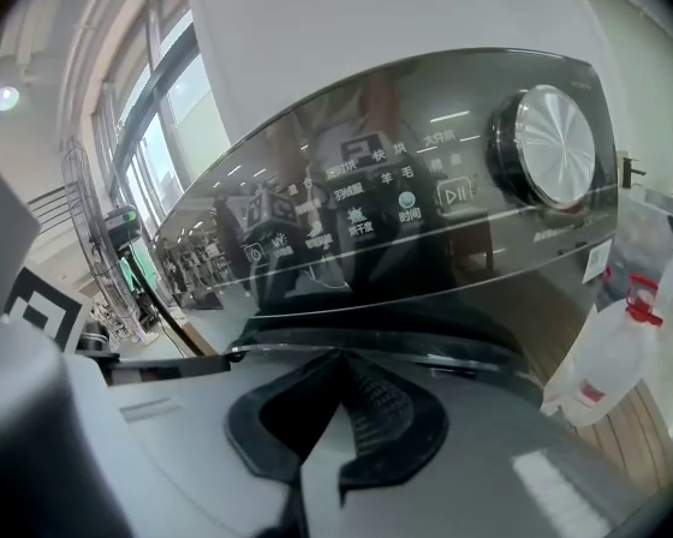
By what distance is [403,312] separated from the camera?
0.125m

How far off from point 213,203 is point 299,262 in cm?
8.9

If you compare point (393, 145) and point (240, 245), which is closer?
point (393, 145)

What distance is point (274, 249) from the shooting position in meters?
0.132

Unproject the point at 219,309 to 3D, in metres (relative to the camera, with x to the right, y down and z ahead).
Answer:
(-0.144, 0.051, 0.201)

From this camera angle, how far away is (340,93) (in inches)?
2.79

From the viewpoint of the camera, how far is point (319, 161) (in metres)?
0.092

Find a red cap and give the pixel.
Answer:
[642, 312]

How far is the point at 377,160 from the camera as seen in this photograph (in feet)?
0.273

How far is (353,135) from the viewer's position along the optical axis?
80 mm

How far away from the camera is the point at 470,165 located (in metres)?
0.070

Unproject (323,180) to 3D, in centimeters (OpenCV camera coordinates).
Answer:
(-0.7, -5.0, 9.6)

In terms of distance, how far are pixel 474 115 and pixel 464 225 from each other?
2.26 inches

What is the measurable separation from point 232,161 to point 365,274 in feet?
0.404

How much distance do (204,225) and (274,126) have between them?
11.0cm

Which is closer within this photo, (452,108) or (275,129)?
(452,108)

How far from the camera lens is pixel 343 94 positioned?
71mm

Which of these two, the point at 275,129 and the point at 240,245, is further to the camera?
the point at 240,245
